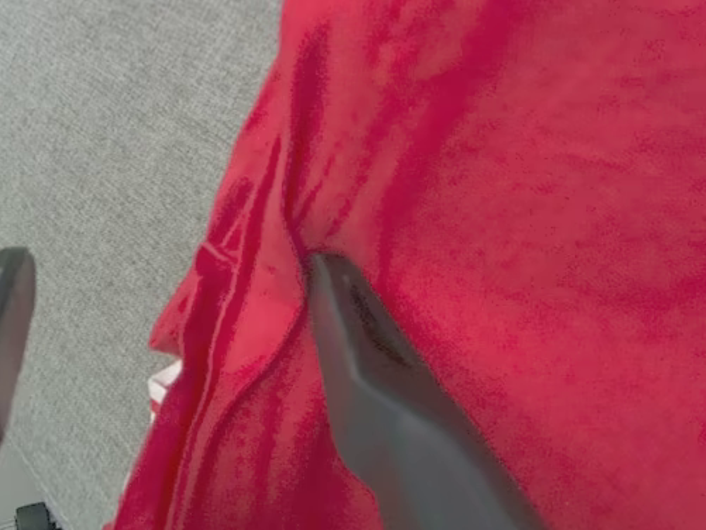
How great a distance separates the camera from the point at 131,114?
0.197 metres

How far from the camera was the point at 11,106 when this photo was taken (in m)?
0.220

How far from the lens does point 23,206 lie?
21.3 cm

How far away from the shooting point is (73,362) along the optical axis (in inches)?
7.74

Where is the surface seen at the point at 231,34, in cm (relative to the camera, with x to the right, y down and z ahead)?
(-3.2, -6.4, 18.7)

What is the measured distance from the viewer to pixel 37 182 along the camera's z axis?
211 mm

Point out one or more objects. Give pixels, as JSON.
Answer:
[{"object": "red cloth", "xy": [654, 195]}]

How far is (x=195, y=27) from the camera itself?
192 mm

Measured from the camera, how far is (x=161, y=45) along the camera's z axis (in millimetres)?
196

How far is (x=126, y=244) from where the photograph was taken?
193mm

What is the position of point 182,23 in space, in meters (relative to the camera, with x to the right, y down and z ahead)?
(-0.048, -0.071, 0.194)
